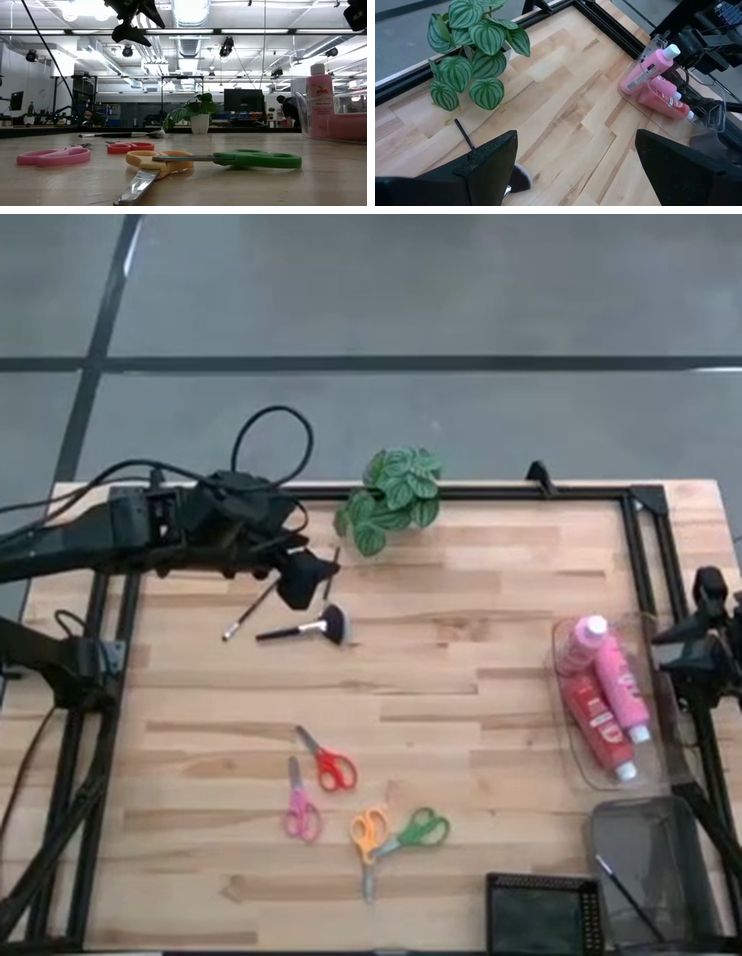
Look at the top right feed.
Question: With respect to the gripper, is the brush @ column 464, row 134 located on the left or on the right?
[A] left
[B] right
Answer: A

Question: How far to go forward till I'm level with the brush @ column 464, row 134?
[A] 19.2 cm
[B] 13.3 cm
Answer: A

